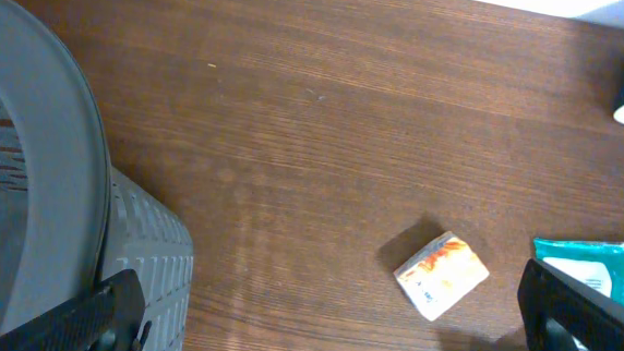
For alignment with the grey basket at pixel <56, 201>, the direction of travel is left.
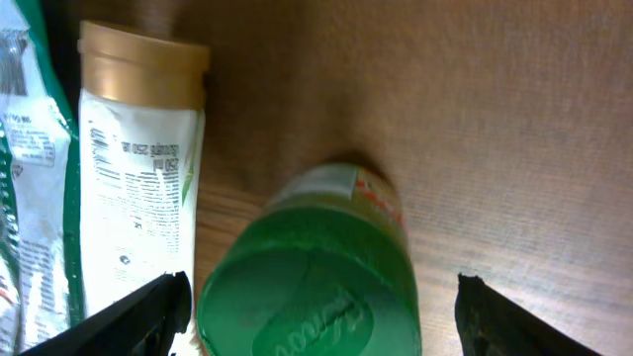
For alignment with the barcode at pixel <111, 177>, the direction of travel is left.
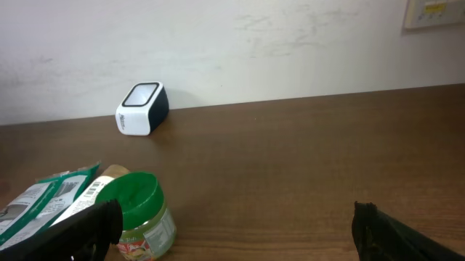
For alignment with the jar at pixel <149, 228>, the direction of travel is left.
